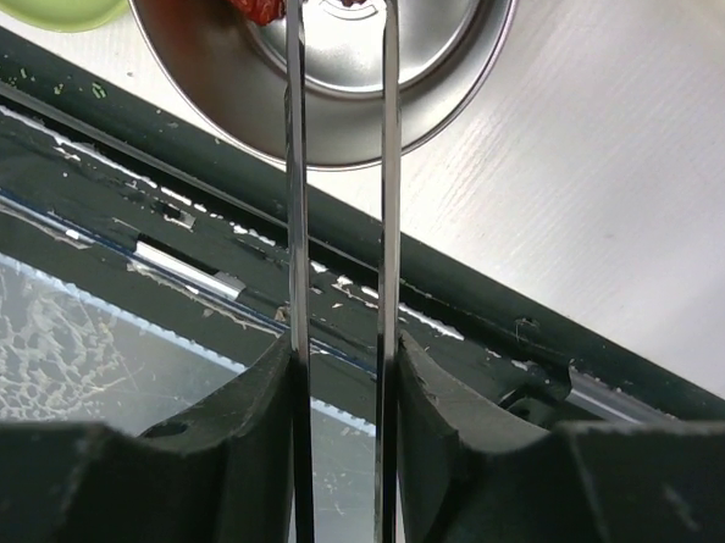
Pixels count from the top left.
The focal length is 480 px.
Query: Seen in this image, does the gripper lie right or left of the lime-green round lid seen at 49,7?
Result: Right
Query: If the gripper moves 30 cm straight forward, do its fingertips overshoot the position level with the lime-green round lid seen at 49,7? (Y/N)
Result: Y
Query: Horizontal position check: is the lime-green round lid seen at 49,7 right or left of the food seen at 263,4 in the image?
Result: Left
